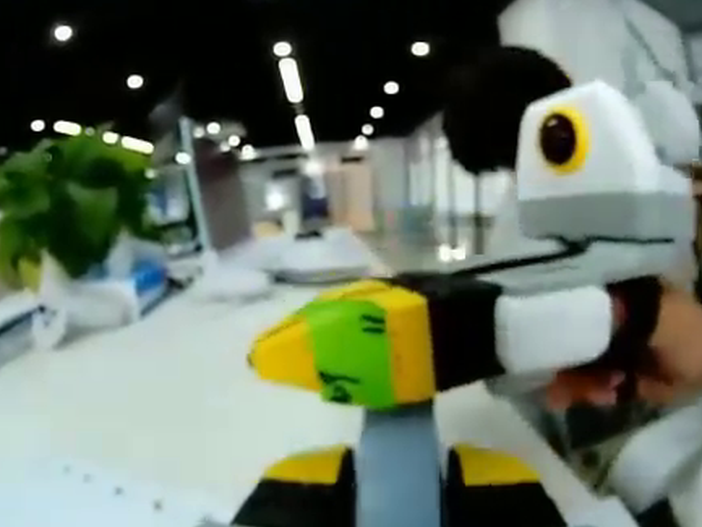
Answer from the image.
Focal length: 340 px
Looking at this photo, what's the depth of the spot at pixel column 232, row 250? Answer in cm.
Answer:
It's roughly 61.7cm from the lens.
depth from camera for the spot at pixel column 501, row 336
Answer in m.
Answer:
It's roughly 0.076m from the lens.
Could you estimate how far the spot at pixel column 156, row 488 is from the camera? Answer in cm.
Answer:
Somewhere near 11.1cm.
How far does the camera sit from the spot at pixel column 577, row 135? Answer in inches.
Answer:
It's about 4.2in away.
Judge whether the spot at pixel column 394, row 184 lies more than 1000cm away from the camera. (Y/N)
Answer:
N
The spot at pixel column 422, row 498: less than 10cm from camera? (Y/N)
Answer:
Y
